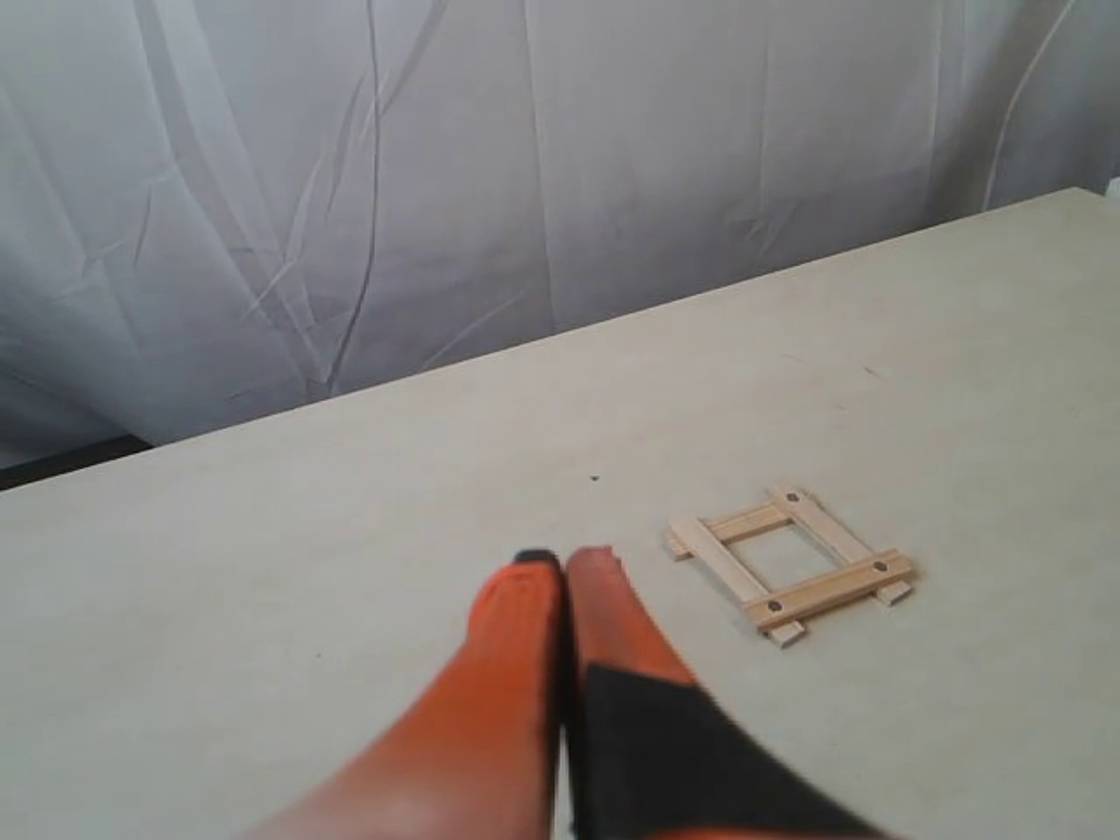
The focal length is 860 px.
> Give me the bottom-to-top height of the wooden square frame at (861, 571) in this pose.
about 0.016 m
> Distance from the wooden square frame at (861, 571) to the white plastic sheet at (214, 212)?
about 0.595 m
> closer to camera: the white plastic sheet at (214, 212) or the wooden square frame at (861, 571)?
the wooden square frame
